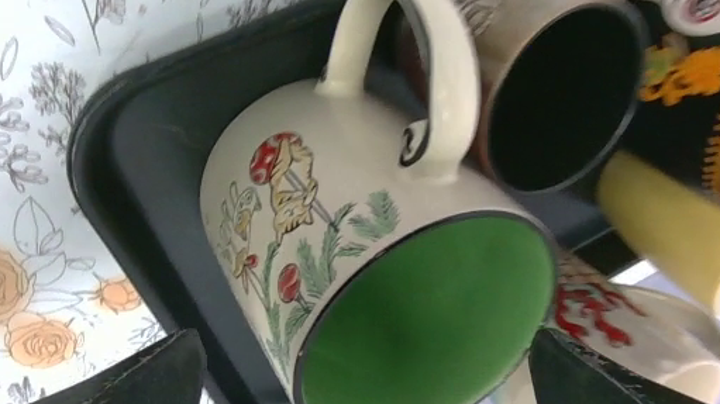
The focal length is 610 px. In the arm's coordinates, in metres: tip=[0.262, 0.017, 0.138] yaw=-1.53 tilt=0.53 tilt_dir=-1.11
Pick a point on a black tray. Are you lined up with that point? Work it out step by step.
Black tray: at (140, 161)
Spot straight below the gripper: (294, 243)
Error right in the picture ~ -0.030 m
Error up in the picture ~ -0.005 m (measured in the arm's xy plane; from this camera angle, the point appears above the landing spot)
Picture right, in the arm's axes = (cos(yaw), sin(yaw)) = (cos(-1.53), sin(-1.53)) = (0.041, -0.999)
Picture up, in the arm's axes = (-sin(yaw), cos(yaw)) = (0.999, 0.041)
Move = error right * picture right + error up * picture up = -0.030 * (0.041, -0.999) + (-0.005) * (0.999, 0.041) = (-0.006, 0.030) m
New position = tip + move = (0.262, 0.017) + (-0.006, 0.030) = (0.256, 0.047) m
Length of the move = sqrt((-0.006)**2 + 0.030**2) = 0.031 m
Lined up (within 0.02 m)? 0.031 >= 0.02, so no
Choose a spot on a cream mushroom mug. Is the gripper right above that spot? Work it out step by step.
Cream mushroom mug: at (330, 245)
Spot straight below the gripper: (294, 243)
Error right in the picture ~ 0.008 m
Error up in the picture ~ 0.002 m
Picture right, in the arm's axes = (cos(yaw), sin(yaw)) = (cos(-1.53), sin(-1.53)) = (0.041, -0.999)
Picture up, in the arm's axes = (-sin(yaw), cos(yaw)) = (0.999, 0.041)
Move = error right * picture right + error up * picture up = 0.008 * (0.041, -0.999) + 0.002 * (0.999, 0.041) = (0.002, -0.008) m
New position = tip + move = (0.262, 0.017) + (0.002, -0.008) = (0.264, 0.009) m
Length of the move = sqrt(0.002**2 + (-0.008)**2) = 0.008 m
Lined up (within 0.02 m)? 0.008 < 0.02, so yes
